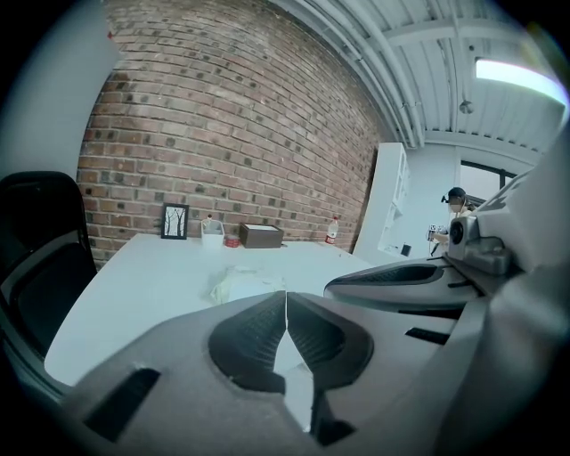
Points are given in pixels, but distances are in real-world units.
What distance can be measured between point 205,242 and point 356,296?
554 millimetres

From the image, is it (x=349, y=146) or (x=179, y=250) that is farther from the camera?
(x=349, y=146)

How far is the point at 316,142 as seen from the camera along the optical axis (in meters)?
0.80

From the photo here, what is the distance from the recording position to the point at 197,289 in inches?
11.19

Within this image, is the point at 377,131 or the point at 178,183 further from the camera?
the point at 377,131

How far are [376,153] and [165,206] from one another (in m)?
1.97

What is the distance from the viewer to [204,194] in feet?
1.79

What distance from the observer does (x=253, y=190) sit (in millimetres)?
670

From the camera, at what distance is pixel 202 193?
0.54 meters

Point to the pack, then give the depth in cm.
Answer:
(243, 282), 26.6 cm

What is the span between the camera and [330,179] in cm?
97.1

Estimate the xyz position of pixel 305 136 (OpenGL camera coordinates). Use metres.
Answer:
(0.124, 0.558, -0.744)

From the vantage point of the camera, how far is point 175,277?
29.1cm

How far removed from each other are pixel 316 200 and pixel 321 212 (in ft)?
0.36

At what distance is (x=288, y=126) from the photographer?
66.5 centimetres

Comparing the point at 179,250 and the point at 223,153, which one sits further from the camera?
the point at 223,153

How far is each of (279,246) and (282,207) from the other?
0.24 metres

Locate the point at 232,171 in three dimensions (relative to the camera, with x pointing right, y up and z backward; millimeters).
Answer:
(-250, 258, -585)
